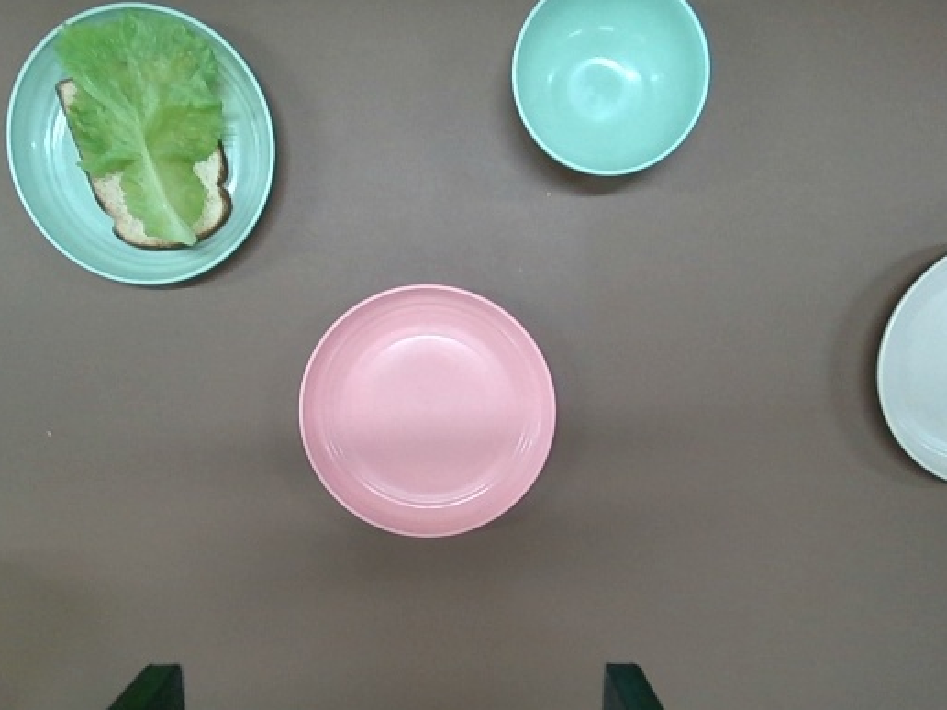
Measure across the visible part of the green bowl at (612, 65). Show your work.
Real size ~ 13.7 cm
Edges: (512, 71), (709, 71)
Apparent size = 709 - 512 = 197 px
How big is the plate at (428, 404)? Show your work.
Real size ~ 19.8 cm
Edges: (337, 321), (516, 500)
Apparent size = sqrt((516 - 337)**2 + (500 - 321)**2) = 253 px
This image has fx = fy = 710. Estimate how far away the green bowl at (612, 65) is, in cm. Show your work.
Distance from the camera = focal length * real size / apparent size = 710 * 13.7 / 197 = 49.4 cm
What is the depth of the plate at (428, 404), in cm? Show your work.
Distance from the camera = focal length * real size / apparent size = 710 * 19.8 / 253 = 55.6 cm
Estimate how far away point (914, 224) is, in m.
0.543
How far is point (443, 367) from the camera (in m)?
0.567
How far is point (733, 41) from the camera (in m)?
0.525
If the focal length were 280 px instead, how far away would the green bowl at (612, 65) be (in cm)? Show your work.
Distance from the camera = focal length * real size / apparent size = 280 * 13.7 / 197 = 19.5 cm
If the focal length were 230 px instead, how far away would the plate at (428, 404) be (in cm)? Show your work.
Distance from the camera = focal length * real size / apparent size = 230 * 19.8 / 253 = 18.0 cm
